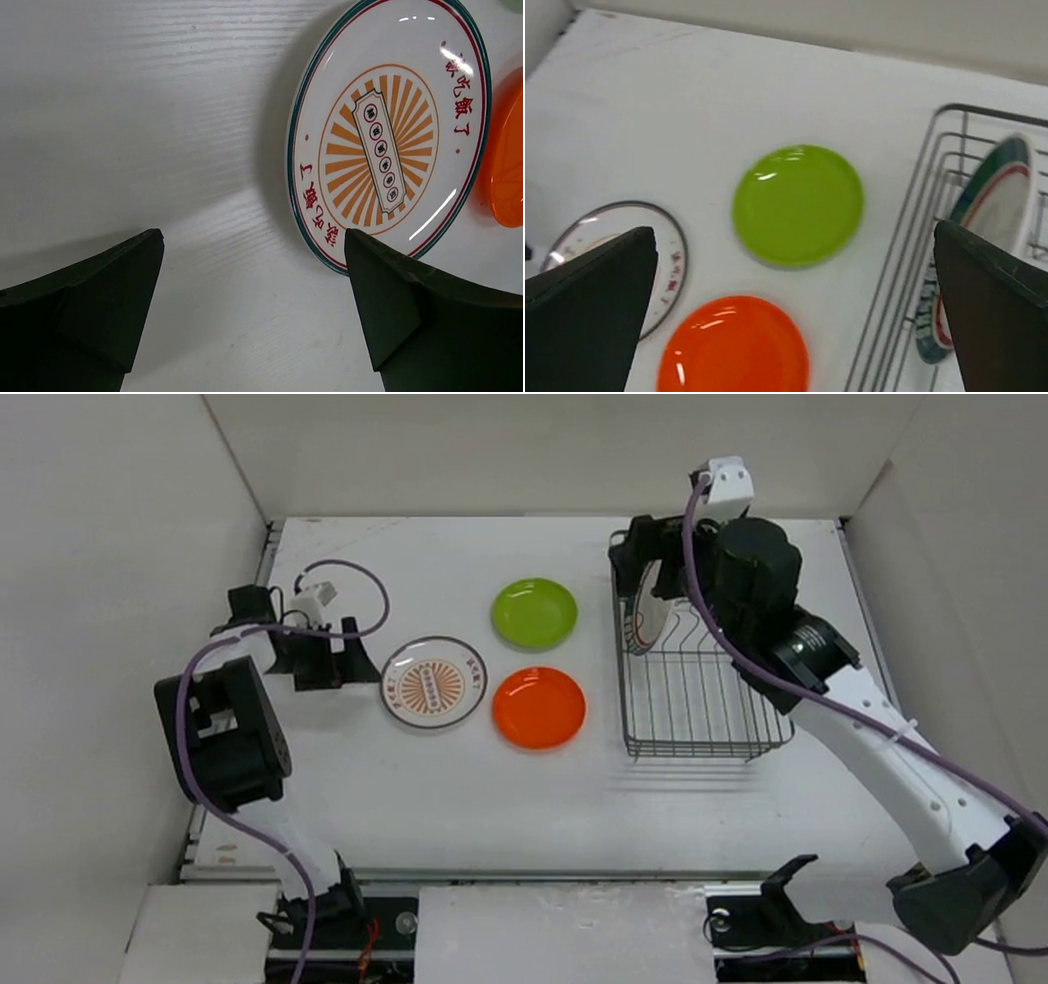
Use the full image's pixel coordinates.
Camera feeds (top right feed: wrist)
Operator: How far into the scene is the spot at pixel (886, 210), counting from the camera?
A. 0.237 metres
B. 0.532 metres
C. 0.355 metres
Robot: B. 0.532 metres
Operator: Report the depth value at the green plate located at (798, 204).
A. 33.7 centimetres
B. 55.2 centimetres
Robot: B. 55.2 centimetres
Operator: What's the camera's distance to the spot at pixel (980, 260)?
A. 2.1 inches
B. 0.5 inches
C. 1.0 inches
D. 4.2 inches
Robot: D. 4.2 inches
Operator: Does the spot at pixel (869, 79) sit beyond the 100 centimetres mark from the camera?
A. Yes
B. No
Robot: B. No
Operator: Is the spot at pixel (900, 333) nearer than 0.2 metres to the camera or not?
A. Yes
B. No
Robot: B. No
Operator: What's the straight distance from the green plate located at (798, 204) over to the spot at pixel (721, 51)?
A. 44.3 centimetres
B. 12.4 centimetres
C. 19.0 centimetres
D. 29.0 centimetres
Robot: D. 29.0 centimetres
